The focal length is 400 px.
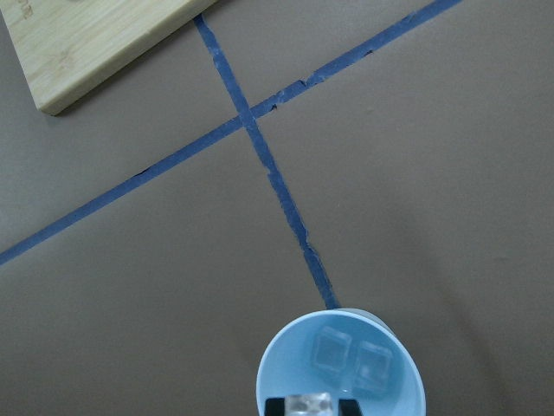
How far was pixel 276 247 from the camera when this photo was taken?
0.283 m

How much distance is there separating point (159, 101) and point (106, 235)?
0.115 metres

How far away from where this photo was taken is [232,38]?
1.012ft

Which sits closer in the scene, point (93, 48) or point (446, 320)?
point (446, 320)

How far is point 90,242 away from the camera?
0.327m

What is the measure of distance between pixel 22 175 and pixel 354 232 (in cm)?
29.2

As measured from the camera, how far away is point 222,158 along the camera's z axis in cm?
30.1

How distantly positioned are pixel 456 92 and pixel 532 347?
0.535 feet

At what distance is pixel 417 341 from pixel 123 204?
0.239 metres

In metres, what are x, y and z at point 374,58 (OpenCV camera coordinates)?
(0.067, -0.102, 0.277)

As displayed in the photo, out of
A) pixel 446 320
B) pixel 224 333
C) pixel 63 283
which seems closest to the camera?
pixel 446 320

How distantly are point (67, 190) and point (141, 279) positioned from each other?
104 mm

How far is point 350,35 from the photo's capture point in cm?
28.3

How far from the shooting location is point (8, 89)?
36.8 centimetres

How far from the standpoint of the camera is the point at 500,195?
24.7 centimetres

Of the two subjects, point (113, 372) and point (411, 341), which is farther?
point (113, 372)

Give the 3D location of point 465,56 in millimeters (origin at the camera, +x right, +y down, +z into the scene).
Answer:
(122, -98, 260)

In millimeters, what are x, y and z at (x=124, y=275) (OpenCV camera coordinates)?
(-121, 54, 315)

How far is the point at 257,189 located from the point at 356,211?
7.3 centimetres

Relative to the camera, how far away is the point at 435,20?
0.268 metres

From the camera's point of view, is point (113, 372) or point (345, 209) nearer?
point (345, 209)

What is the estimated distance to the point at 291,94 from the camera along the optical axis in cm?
29.1

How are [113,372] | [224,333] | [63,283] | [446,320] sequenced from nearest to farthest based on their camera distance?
1. [446,320]
2. [224,333]
3. [113,372]
4. [63,283]
